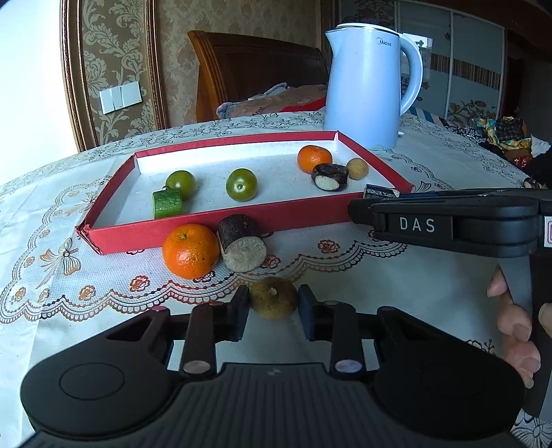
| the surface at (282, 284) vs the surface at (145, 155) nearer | The surface at (282, 284) |
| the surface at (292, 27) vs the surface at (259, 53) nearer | The surface at (259, 53) |
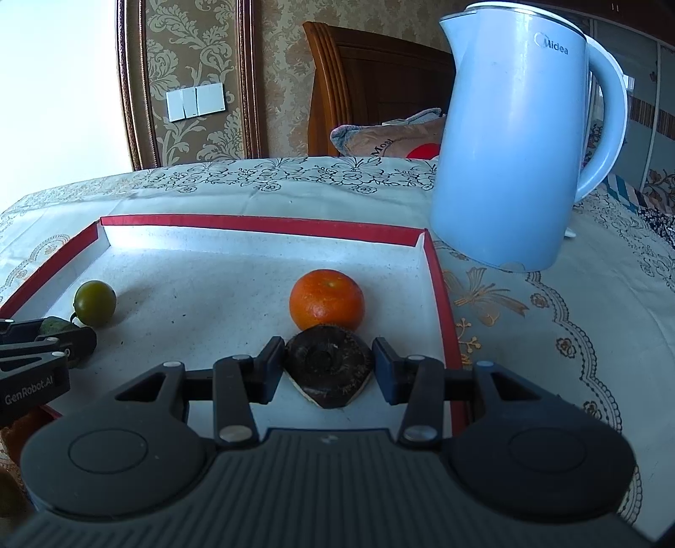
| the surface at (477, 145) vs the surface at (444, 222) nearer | The surface at (477, 145) |
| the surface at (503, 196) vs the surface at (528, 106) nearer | The surface at (528, 106) |
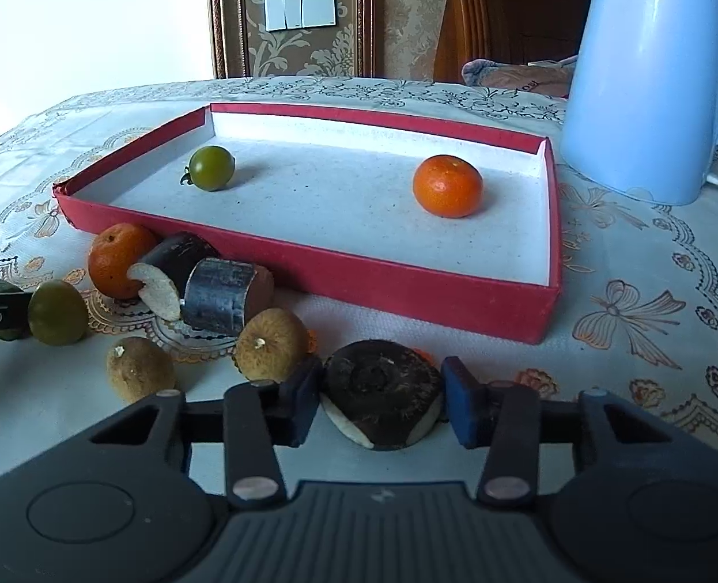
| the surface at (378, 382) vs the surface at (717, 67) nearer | The surface at (378, 382) |
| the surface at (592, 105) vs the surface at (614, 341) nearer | The surface at (614, 341) |
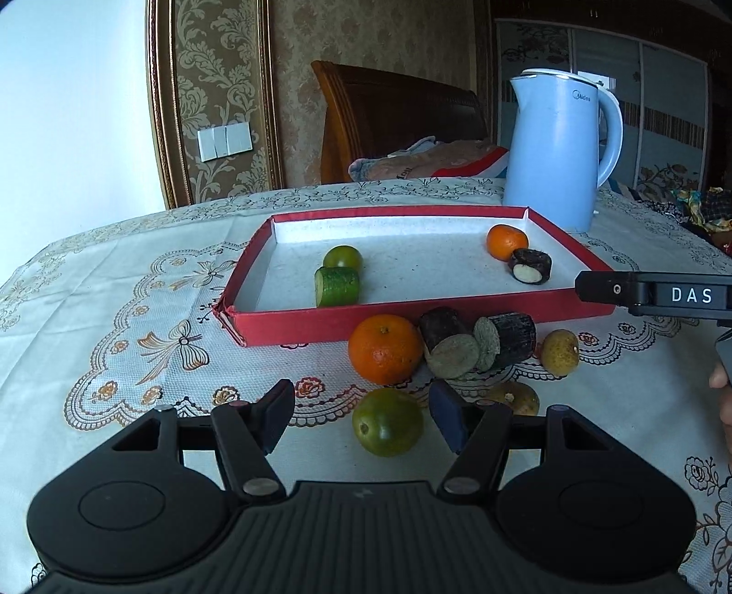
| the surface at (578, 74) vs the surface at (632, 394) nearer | The surface at (632, 394) |
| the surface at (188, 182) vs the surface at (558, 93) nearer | The surface at (558, 93) |
